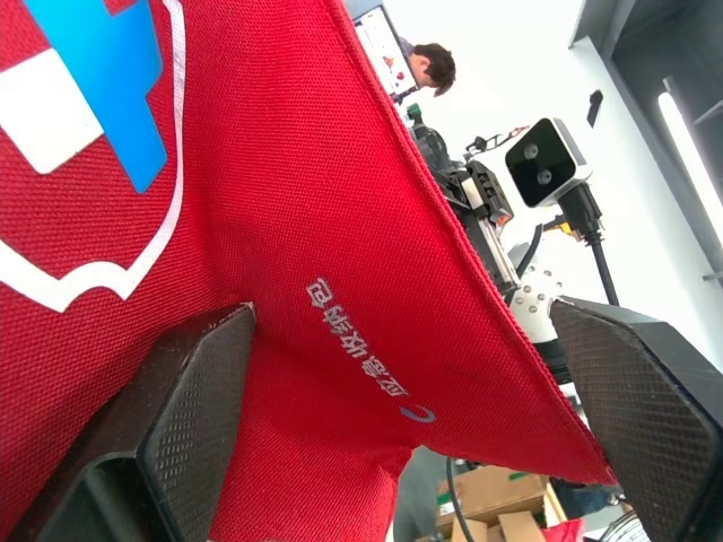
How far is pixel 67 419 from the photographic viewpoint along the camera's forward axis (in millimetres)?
72

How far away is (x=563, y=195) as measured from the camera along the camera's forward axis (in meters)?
0.24

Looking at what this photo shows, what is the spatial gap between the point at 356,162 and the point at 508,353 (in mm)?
48

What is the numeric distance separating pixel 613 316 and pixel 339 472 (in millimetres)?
83

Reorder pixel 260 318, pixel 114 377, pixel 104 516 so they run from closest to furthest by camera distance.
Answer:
pixel 104 516 < pixel 114 377 < pixel 260 318

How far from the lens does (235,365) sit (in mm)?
84

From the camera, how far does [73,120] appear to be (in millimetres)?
72

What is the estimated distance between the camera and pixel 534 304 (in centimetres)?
33.1

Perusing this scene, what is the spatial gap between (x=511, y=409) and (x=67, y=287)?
0.09 metres

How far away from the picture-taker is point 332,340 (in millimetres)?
104

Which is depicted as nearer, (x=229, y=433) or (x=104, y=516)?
(x=104, y=516)

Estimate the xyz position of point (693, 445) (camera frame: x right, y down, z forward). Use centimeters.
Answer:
(4.5, 2.4, 5.9)

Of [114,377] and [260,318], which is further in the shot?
[260,318]

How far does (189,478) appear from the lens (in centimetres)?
6.6

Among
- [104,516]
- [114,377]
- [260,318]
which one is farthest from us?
[260,318]

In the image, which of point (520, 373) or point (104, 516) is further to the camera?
point (520, 373)

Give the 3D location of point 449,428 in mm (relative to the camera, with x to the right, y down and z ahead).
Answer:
(22, 40, 112)

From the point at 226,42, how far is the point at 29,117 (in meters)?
0.04

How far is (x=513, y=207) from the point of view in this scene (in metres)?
0.26

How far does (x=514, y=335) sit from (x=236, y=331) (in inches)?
2.10

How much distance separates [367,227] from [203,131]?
0.138 ft

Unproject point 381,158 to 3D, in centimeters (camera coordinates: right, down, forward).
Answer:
(0.4, -2.1, 8.3)

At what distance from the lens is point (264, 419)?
110 millimetres
